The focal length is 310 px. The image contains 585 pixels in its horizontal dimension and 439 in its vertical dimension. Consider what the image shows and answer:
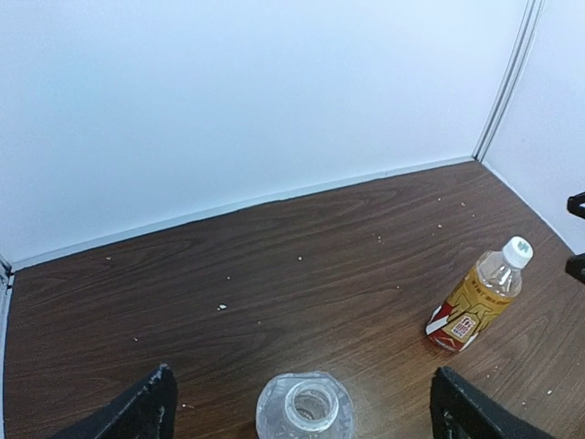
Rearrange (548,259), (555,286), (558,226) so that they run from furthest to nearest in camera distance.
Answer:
(558,226) → (548,259) → (555,286)

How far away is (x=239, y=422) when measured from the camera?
0.292 m

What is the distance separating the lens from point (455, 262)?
48.3 cm

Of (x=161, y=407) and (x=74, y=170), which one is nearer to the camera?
(x=161, y=407)

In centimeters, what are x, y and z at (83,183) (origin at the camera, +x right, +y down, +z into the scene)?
(-33.4, -7.0, 39.1)

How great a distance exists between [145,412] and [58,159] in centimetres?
44.2

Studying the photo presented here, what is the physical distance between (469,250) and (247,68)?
1.584ft

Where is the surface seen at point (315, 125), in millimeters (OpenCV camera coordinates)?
(27, -178, 514)

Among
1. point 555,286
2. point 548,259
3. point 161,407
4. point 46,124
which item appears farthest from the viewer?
point 548,259

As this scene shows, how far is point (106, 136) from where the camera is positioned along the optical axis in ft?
1.200

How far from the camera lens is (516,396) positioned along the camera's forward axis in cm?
31.6

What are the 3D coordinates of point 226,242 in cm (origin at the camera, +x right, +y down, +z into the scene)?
(-11.7, 2.2, 47.4)

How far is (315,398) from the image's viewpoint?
0.509 ft

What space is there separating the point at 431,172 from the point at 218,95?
0.511m

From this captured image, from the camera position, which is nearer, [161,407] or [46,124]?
[161,407]

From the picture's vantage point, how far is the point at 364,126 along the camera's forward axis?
559 mm

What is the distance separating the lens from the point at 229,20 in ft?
1.109

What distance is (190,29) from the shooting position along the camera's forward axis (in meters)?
0.325

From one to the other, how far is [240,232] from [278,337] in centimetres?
18.9

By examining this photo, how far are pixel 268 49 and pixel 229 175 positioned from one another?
21.6cm

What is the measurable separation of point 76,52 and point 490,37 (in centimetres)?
78.5

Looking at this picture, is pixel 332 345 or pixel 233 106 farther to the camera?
pixel 233 106

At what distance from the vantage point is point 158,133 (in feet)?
1.323
